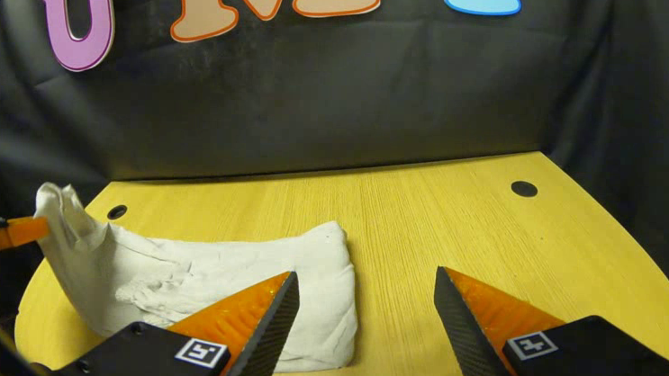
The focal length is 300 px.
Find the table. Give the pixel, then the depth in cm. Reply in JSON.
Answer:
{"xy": [460, 221], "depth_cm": 40.6}

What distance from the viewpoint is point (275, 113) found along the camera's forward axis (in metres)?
0.470

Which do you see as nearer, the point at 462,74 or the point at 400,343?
the point at 400,343

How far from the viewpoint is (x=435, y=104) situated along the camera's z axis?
46.2 cm

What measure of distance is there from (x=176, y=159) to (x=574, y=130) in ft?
2.929

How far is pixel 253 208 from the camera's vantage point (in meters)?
0.493

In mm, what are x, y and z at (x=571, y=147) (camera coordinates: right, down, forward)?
(560, -91, 508)

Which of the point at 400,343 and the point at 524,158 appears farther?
the point at 524,158

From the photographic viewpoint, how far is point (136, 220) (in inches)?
18.97

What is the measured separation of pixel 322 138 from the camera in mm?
507

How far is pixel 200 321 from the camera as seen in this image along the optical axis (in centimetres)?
9.9

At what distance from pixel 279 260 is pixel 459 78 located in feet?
1.410

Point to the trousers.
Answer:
(209, 282)

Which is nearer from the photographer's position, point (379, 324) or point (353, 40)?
point (379, 324)

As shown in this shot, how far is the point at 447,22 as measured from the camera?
36.1 cm

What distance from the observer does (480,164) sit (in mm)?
531

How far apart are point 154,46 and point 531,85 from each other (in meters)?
0.704

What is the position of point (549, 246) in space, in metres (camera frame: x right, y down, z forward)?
(0.306, 0.109, 0.325)

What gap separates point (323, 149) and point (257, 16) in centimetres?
28.9
